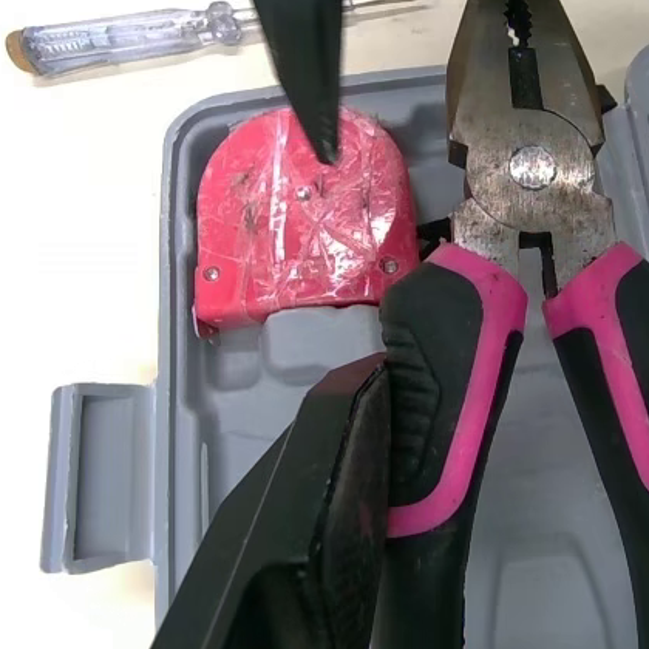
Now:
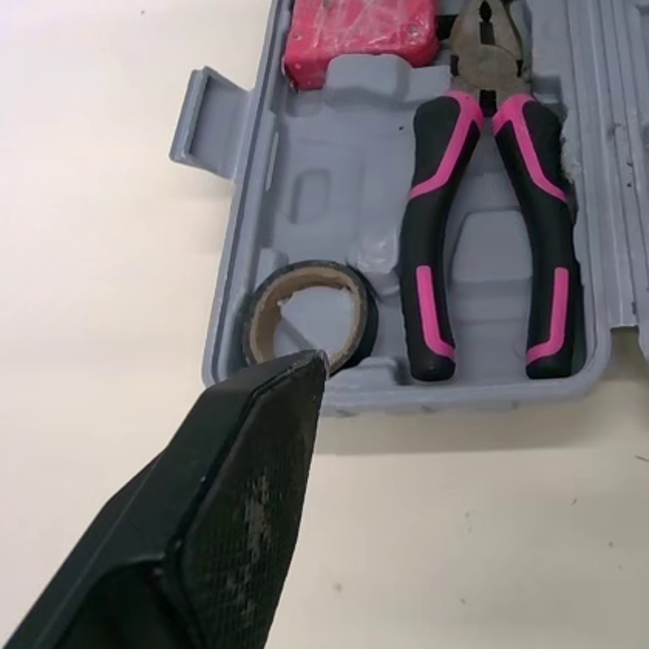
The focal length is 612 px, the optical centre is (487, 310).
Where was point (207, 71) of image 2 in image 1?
[80, 391]
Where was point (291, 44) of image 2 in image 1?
[203, 286]
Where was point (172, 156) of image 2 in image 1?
[47, 568]
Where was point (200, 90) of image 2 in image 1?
[73, 429]
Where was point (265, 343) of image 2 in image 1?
out of view
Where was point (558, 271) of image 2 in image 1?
out of view
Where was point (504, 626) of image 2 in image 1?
out of view
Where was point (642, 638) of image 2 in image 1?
out of view
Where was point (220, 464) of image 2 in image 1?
on the gripper
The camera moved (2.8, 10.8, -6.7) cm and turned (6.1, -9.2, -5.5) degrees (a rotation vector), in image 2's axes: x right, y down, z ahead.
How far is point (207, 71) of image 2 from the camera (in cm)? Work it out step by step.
Match in image 1: (80, 391)
Lens distortion: small
With the camera's turn undone = (80, 391) rotated by (-6.1, 9.2, 5.5) degrees = (196, 416)
Shift in y = 416 − 71 = 345 px
Pixels from centre = 416 − 310 = 106 px
Depth = (focal length × move down − pixels from centre × move ahead) ÷ shift = (612 × 10.8 − 106 × (-6.7)) ÷ 345 = (6609.6 − (-710.2)) ÷ 345 = 7319.8 ÷ 345 = 21.2 cm
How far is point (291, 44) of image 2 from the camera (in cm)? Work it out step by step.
Match in image 1: (203, 286)
Lens distortion: small
With the camera's turn undone = (203, 286) rotated by (-6.1, 9.2, 5.5) degrees = (315, 330)
Shift in y = 330 − 44 = 286 px
Pixels from centre = 330 − 310 = 20 px
Depth = (focal length × move down − pixels from centre × move ahead) ÷ shift = (612 × 10.8 − 20 × (-6.7)) ÷ 286 = (6609.6 − (-134)) ÷ 286 = 6743.6 ÷ 286 = 23.6 cm
